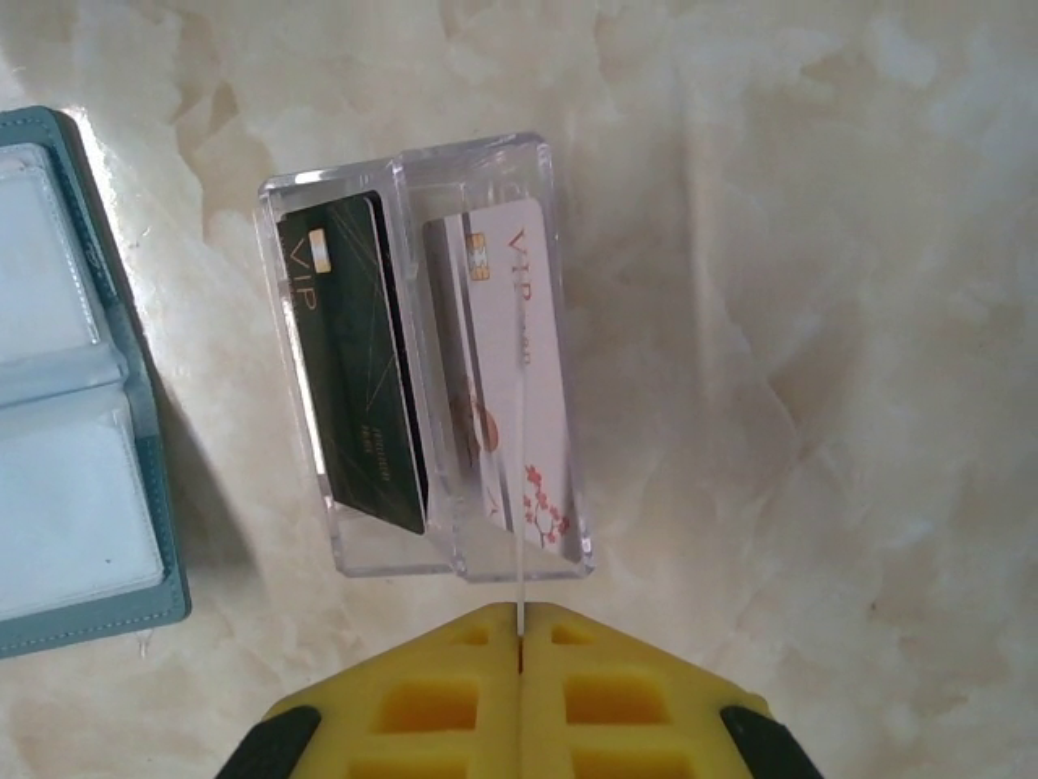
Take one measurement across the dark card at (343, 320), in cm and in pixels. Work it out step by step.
True size ≈ 8.6 cm
Endpoints: (324, 203), (377, 516)
Size in the image = √((377 − 324)² + (516 − 203)²) = 317 px
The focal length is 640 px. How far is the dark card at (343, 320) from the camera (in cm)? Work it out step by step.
Distance from the camera = focal length × true size / size in the image = 640 × 8.6 / 317 = 17.4 cm
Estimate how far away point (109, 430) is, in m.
0.190
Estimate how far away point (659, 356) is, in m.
0.208
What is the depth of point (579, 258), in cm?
20.0
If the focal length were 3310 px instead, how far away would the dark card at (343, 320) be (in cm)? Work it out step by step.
Distance from the camera = focal length × true size / size in the image = 3310 × 8.6 / 317 = 89.8 cm
